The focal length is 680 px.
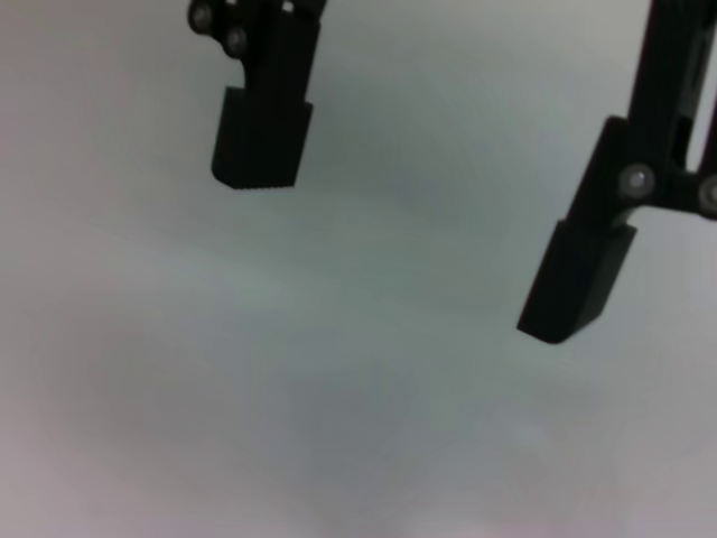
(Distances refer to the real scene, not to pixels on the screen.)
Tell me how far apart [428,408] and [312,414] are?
3.6cm

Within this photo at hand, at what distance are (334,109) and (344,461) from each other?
0.393 ft

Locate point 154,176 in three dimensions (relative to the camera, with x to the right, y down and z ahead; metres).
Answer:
(-0.067, -0.033, 0.232)

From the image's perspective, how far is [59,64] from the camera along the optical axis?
24.4 cm

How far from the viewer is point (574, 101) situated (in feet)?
0.797

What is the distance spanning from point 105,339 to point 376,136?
11.2 centimetres

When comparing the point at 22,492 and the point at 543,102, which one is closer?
the point at 22,492

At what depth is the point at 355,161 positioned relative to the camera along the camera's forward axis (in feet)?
0.769

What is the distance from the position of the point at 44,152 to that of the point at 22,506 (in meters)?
0.114

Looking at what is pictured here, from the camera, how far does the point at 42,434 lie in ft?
0.674

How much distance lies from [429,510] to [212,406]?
72mm

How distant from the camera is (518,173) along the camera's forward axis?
0.234 m

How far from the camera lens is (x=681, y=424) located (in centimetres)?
21.0

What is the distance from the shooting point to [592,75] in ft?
0.808

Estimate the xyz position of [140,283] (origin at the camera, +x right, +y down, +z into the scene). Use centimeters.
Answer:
(-6.8, 0.3, 22.0)

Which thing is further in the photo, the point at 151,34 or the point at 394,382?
the point at 151,34

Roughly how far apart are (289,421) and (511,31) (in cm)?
16.0

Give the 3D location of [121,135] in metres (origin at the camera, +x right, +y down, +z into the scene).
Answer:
(-0.079, -0.048, 0.236)

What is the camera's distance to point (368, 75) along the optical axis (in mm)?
245

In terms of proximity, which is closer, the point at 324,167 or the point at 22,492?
the point at 22,492

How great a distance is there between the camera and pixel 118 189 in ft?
0.754
